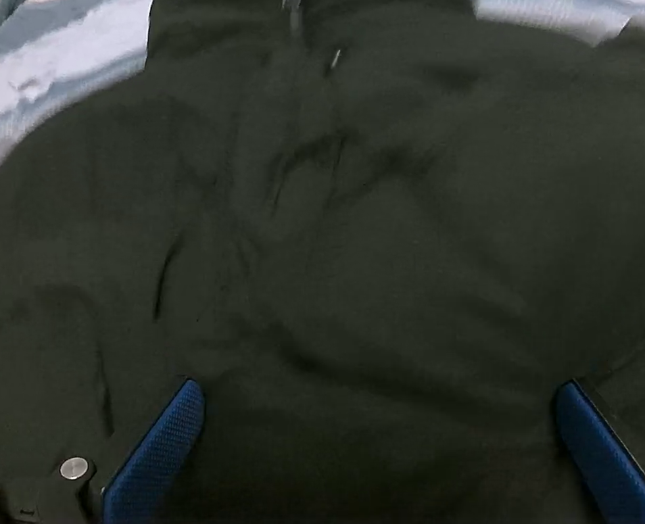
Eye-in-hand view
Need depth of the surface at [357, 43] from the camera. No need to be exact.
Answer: Approx. 10 inches
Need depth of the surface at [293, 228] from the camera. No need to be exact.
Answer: Approx. 7 inches
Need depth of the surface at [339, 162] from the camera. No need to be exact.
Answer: Approx. 8 inches
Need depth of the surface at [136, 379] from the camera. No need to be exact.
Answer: Approx. 5 inches
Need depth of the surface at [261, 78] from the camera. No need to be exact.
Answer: Approx. 9 inches
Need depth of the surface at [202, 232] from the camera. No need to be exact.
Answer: Approx. 8 inches
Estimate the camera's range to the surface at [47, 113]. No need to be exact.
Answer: Approx. 15 inches
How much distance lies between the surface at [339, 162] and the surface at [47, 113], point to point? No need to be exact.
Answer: Approx. 15 inches
